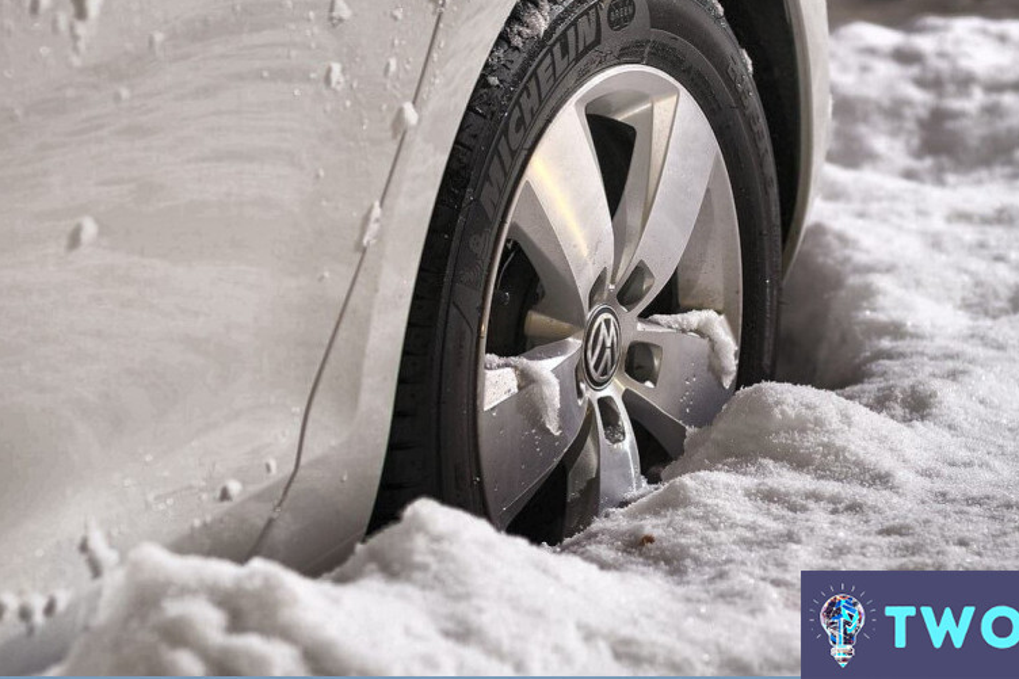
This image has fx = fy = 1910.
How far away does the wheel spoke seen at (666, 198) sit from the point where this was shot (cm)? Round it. 167 cm
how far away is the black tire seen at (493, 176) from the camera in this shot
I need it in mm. 1447 mm
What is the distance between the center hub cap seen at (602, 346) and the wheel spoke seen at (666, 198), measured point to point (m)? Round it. 0.15 m
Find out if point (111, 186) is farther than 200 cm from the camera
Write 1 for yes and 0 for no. 0
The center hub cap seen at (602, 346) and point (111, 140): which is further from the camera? the center hub cap seen at (602, 346)
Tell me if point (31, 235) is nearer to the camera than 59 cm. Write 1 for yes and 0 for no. 0
